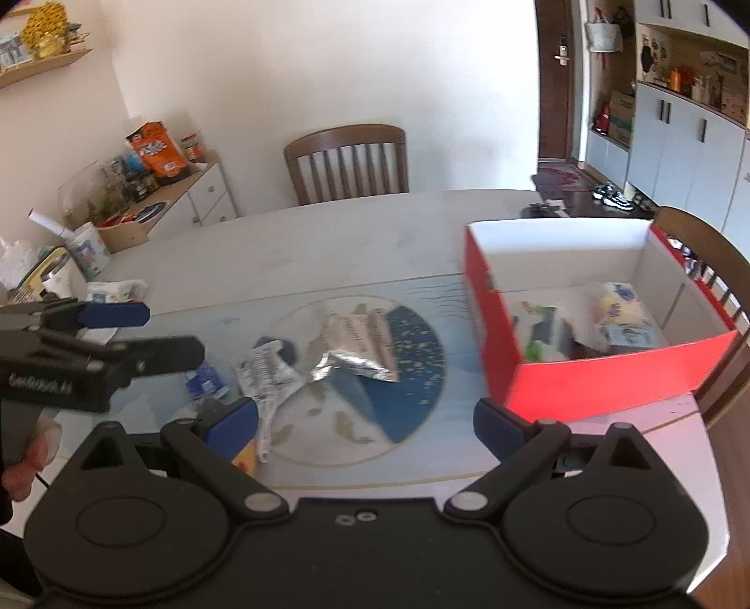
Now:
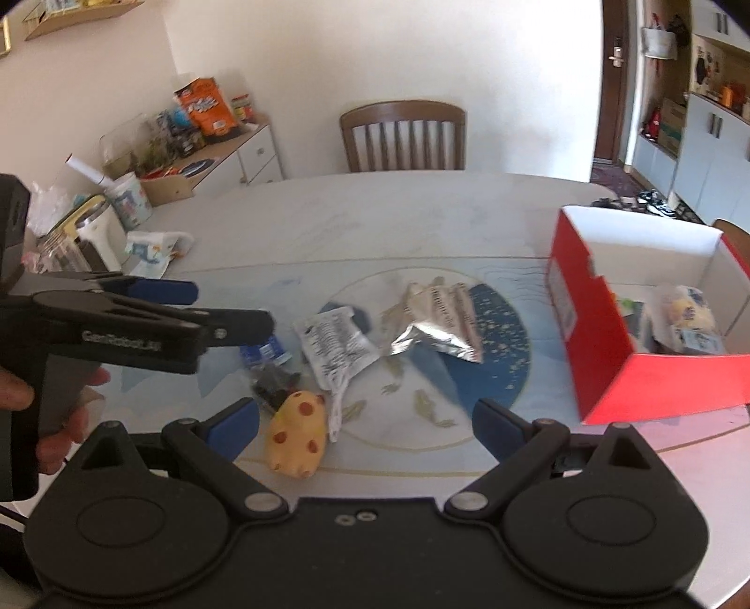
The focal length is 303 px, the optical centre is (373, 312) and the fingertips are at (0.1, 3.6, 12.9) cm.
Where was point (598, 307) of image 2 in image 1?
[496, 320]
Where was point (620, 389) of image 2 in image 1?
[523, 398]
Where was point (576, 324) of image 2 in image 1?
[486, 336]
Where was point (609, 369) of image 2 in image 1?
[505, 381]
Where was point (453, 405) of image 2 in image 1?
[370, 423]
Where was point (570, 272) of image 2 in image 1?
[477, 287]
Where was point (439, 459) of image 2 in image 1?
[358, 473]
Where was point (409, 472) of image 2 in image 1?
[331, 486]
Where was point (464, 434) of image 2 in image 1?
[380, 449]
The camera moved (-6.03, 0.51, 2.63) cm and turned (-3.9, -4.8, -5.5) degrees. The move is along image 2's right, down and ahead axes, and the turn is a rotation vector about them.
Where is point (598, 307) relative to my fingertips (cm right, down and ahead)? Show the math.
Same point in image 1: (496, 320)
Lens distortion: too large to triangulate
Depth by eye ≈ 18.8 cm
Right of the camera ≈ 17.5 cm
Down from the camera ≈ -0.4 cm
Offset = (right, down, depth) - fingertips = (17.5, -0.4, 18.8) - (0.1, 3.6, 12.9) = (17.4, -4.0, 5.9) cm
Between the fingers? no
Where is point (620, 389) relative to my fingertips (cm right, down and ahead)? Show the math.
Same point in image 1: (523, 398)
Lens distortion: too large to triangulate
Depth by eye ≈ 16.4 cm
Right of the camera ≈ 18.4 cm
Down from the camera ≈ 5.8 cm
Offset = (right, down, depth) - fingertips = (18.4, 5.8, 16.4) - (0.1, 3.6, 12.9) = (18.3, 2.2, 3.5) cm
Between the fingers? no
